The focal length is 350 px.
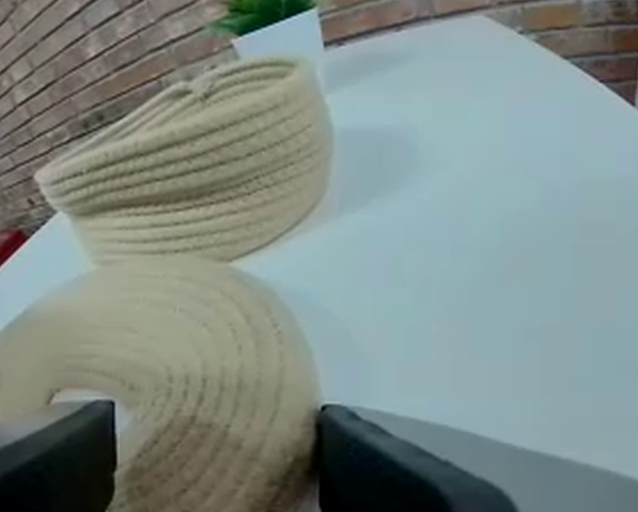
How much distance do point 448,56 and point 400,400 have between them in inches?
17.00

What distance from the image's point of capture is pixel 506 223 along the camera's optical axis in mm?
172

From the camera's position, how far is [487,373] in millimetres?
119

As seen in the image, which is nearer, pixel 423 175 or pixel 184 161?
pixel 184 161

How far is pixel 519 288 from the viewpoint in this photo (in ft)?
0.468

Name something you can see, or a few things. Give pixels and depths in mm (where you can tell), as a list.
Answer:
- lid (189, 421)
- small potted plant (276, 8): 333 mm

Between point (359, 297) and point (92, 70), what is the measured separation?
95.0 cm

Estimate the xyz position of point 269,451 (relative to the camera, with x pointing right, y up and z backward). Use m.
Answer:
(-0.011, -0.055, -0.091)

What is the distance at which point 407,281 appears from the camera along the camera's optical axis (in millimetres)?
160

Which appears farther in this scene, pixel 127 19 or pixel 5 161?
pixel 5 161

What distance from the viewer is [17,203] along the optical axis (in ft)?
3.504

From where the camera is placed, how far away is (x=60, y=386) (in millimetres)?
114

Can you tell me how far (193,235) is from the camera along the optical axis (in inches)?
7.39

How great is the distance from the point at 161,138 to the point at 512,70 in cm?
35.0

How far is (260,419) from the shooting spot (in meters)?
0.096

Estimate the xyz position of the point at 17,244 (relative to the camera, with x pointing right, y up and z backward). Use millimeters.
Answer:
(-1232, 38, -1082)

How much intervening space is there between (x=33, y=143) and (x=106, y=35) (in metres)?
0.529

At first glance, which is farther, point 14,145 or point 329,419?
point 14,145
